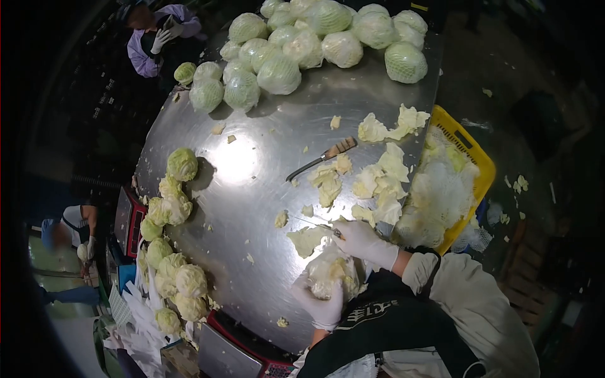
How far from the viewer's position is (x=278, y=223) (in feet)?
1.605

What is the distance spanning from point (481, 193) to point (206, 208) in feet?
3.402

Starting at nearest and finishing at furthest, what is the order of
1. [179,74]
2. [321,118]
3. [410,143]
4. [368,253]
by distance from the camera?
[368,253]
[410,143]
[321,118]
[179,74]

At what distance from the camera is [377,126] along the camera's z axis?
1.568 ft

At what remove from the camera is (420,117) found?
0.463 metres

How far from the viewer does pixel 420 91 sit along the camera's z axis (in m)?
0.489

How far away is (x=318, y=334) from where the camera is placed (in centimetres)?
31.1

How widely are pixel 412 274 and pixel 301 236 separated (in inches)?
11.11

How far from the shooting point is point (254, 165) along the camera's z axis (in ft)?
1.767

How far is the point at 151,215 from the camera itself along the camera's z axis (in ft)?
1.554

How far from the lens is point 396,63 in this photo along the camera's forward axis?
398mm

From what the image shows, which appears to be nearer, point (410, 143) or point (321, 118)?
point (410, 143)

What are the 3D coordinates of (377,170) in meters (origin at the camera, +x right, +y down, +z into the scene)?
(0.128, -0.054, 0.431)

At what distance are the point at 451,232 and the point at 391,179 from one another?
0.390m

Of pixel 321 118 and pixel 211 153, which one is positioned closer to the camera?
pixel 321 118

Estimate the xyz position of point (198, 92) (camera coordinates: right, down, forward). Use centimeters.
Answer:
(-42.4, -35.2, 50.2)

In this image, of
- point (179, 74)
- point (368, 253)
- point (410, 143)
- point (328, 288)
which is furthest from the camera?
point (179, 74)

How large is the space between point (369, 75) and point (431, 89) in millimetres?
206

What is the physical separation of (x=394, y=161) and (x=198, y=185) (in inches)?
24.19

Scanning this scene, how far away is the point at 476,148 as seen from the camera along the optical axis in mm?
623

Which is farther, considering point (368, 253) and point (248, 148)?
point (248, 148)

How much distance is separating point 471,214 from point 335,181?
0.586 meters

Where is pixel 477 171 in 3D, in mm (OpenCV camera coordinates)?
(702, -105, 659)
